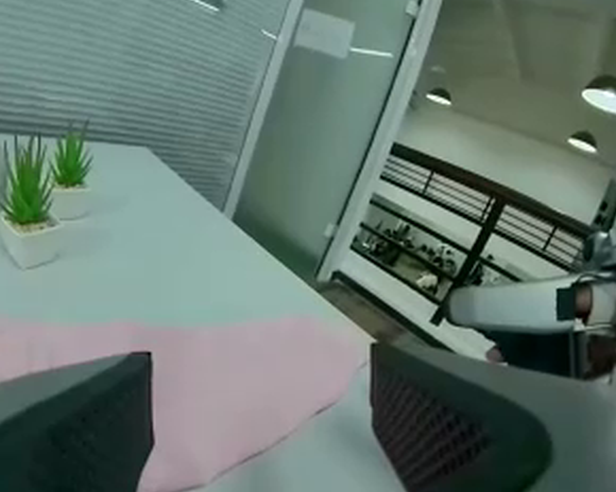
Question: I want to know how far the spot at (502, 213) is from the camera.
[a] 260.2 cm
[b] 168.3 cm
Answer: [b]

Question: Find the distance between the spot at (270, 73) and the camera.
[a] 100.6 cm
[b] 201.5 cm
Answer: [a]

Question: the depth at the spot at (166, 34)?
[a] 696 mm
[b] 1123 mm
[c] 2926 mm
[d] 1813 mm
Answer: [a]

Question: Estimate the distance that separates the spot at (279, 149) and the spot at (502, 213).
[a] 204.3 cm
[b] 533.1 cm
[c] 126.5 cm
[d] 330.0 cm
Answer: [c]

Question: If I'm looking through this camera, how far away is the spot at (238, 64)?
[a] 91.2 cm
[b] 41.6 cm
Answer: [a]

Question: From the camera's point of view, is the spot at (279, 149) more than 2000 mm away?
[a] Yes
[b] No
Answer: [b]

